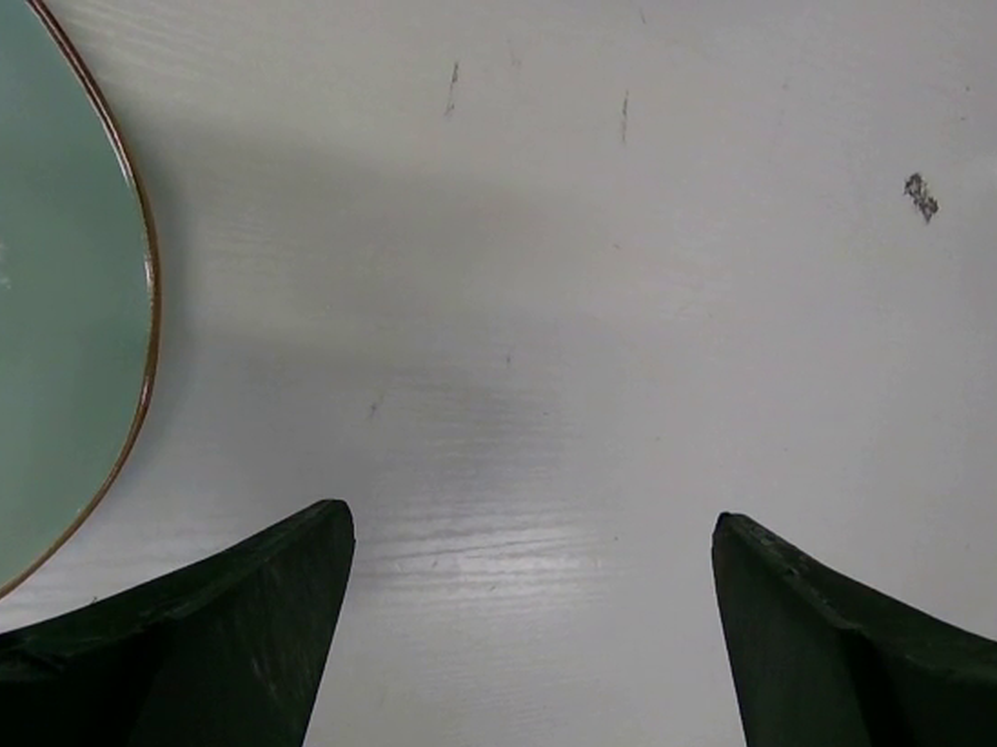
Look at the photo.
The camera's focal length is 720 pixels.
The arm's lateral step to align the jaws with the plate at (68,264) is 0.113 metres left.
The approach-axis offset between the TCP and the plate at (68,264) is 0.059 metres.
Counting only the direction the gripper points, the small dark scrap at (927,204) is ahead of the jaw tips by 0.225 metres.
